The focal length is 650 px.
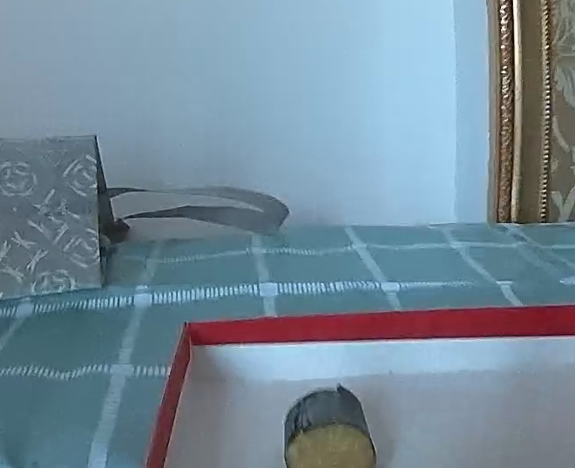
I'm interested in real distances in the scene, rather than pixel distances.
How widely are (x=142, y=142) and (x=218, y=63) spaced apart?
131mm

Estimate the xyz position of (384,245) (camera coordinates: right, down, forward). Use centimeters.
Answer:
(8.7, 0.9, 58.4)

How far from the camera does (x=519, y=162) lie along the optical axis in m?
0.723

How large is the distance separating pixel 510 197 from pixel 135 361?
51.6cm

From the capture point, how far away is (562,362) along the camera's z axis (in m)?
0.353

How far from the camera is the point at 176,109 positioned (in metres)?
0.761

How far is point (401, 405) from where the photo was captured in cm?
31.7

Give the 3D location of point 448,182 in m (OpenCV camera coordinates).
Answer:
(0.207, -0.070, 0.825)

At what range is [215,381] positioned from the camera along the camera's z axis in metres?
0.340

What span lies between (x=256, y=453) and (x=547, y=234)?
476 millimetres

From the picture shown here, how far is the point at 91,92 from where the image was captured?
2.431 feet

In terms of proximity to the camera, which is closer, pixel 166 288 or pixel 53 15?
pixel 166 288

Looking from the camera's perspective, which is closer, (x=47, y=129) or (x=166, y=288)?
(x=166, y=288)

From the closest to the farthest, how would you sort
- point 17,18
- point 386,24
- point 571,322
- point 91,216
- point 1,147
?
point 571,322, point 1,147, point 91,216, point 17,18, point 386,24

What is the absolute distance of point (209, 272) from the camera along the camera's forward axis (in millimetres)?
525

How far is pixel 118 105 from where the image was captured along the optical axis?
0.749 metres

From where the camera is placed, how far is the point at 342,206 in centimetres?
81.5

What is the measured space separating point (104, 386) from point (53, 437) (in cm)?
5.4

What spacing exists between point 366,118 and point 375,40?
9.9 cm

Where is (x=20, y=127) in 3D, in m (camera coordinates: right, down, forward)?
(-0.317, -0.138, 0.737)

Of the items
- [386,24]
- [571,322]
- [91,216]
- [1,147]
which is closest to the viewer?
[571,322]

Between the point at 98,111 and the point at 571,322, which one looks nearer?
the point at 571,322

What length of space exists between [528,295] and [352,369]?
0.193m
